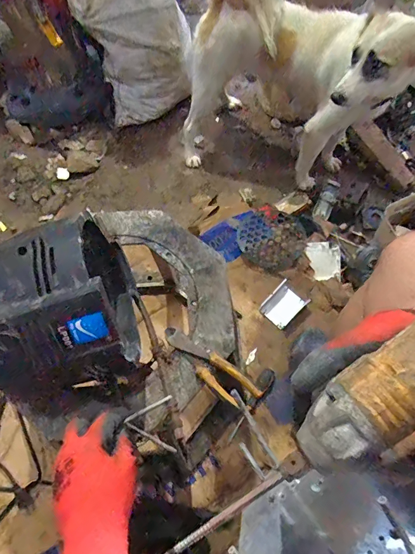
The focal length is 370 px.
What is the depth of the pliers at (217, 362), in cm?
56.7
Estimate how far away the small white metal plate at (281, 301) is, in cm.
98.5
